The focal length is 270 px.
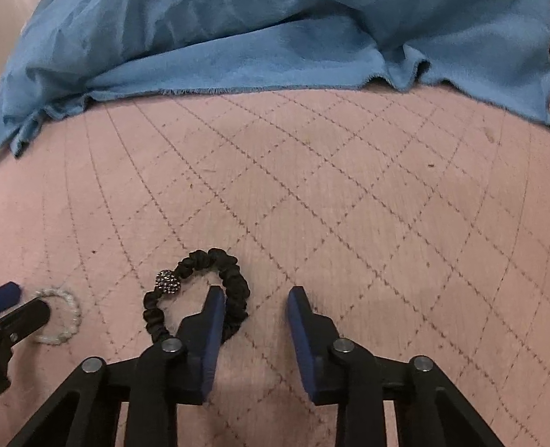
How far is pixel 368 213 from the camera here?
0.476ft

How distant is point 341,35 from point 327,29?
0.016 meters

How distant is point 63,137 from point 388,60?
398 mm

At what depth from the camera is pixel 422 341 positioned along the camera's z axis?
0.104 meters

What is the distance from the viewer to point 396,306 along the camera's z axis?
4.56 inches

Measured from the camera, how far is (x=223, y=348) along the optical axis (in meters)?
0.114

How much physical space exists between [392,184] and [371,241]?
4.4 cm

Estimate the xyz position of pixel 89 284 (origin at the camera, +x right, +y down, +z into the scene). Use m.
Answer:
(-0.117, 0.039, 0.138)

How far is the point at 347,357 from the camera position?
0.076 m

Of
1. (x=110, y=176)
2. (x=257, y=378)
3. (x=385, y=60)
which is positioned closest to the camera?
(x=257, y=378)

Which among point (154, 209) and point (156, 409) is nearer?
point (156, 409)

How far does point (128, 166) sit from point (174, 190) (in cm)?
6.3

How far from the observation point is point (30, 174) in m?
0.225

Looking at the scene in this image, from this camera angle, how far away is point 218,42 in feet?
0.794

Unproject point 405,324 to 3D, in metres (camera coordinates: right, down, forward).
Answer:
(0.062, 0.047, 0.110)

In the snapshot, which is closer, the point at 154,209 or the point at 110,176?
the point at 154,209

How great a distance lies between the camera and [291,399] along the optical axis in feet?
0.326

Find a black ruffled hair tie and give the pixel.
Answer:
[214,267]
